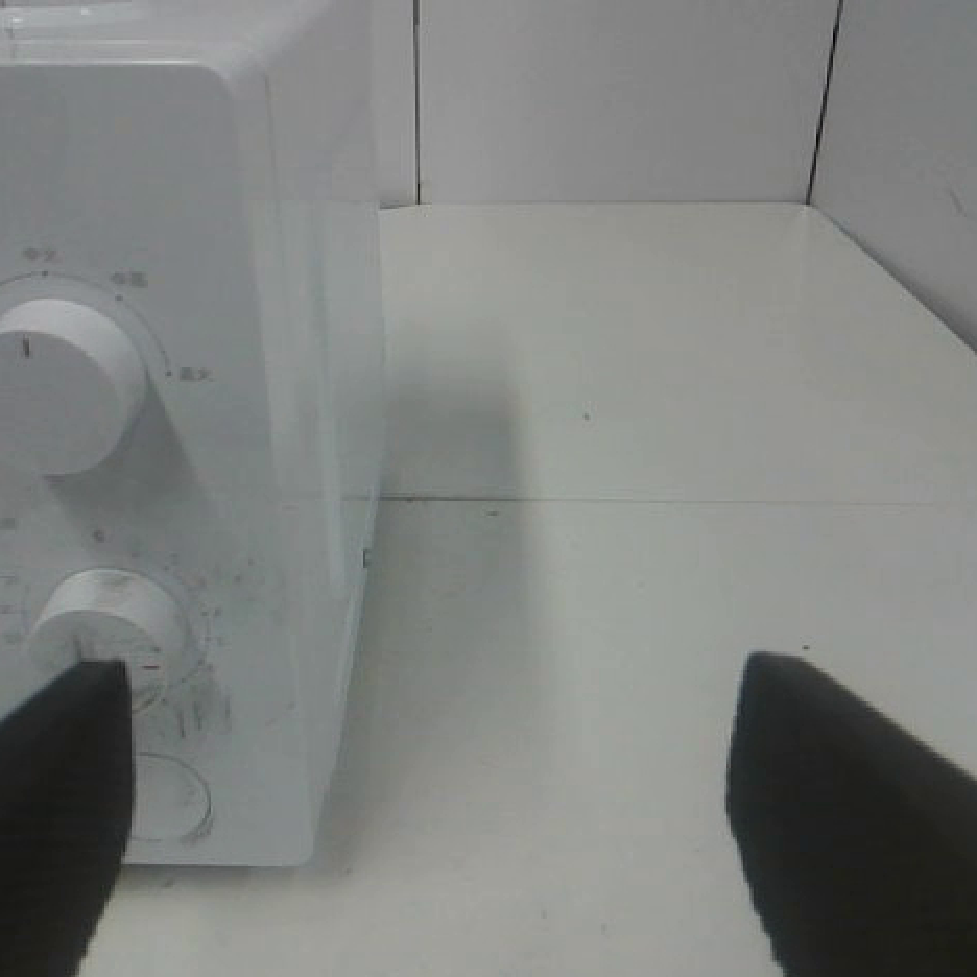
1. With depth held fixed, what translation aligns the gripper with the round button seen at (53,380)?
left 8.1 cm and up 0.6 cm
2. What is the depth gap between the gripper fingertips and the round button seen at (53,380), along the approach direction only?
12.2 cm
